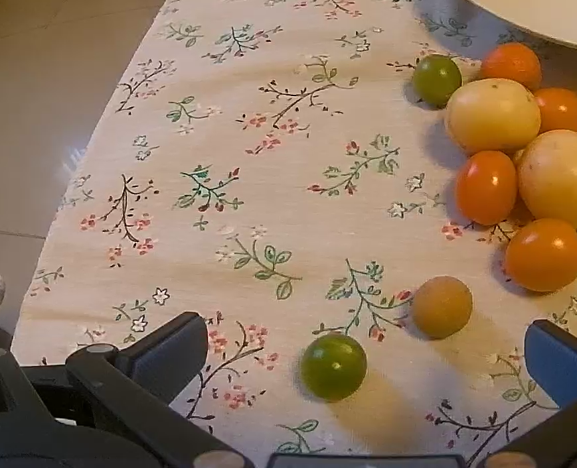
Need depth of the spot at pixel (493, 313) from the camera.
roughly 20.6 cm
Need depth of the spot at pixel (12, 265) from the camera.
roughly 74.4 cm
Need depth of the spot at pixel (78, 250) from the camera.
roughly 26.6 cm
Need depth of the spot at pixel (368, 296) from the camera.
roughly 22.2 cm
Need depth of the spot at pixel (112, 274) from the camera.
roughly 25.5 cm
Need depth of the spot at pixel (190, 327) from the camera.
roughly 14.0 cm
